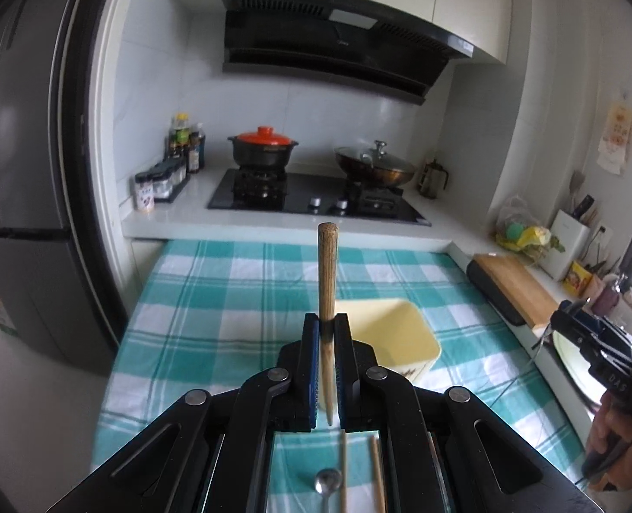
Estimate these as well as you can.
Depth-wise, pixel column 319, row 165 or pixel column 380, row 244: which comes first?
Pixel column 380, row 244
Depth-wise, pixel column 445, row 45 or pixel column 186, row 288: which comes first?
Pixel column 186, row 288
Depth-wise, pixel column 366, row 59 or pixel column 344, row 439: which comes first?
Pixel column 344, row 439
Give me the range from the camera to pixel column 335, row 37.
74.4 cm
Now find how far pixel column 335, row 37 is from pixel column 319, row 165.
60.1 cm
